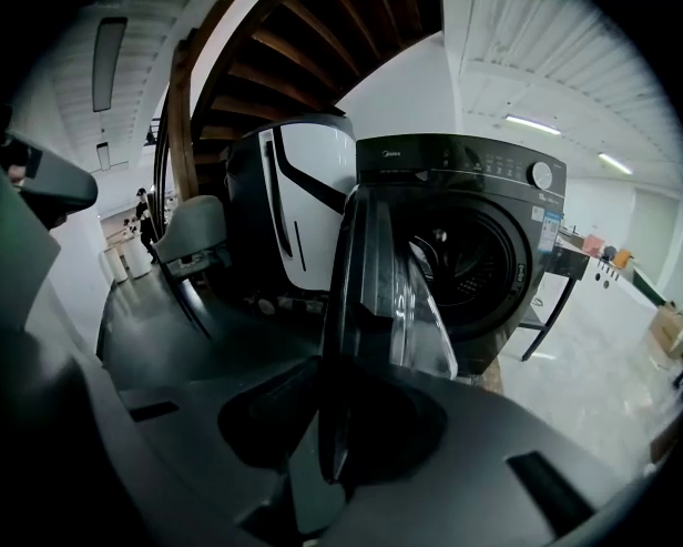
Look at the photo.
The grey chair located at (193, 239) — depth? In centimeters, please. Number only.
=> 65.7
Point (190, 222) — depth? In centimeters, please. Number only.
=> 61.3
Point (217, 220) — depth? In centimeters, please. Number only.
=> 75.8
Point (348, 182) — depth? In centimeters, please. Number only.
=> 67.4
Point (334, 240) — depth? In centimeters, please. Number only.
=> 72.7
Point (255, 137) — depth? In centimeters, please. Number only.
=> 56.5
